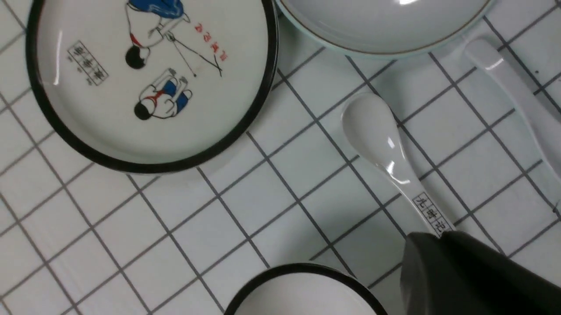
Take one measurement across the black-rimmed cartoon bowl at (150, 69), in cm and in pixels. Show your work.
Real size ~ 17.5 cm
Opposite edges: (32, 86), (270, 86)
Apparent size = 270 - 32 = 238 px
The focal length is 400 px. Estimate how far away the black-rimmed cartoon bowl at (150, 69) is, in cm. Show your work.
Distance = focal length * real size / apparent size = 400 * 17.5 / 238 = 29.4 cm
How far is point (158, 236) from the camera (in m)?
0.304
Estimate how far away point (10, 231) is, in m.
0.314
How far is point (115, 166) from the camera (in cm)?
28.4
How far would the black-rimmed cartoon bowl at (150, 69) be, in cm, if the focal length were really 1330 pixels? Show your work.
Distance = focal length * real size / apparent size = 1330 * 17.5 / 238 = 97.8 cm
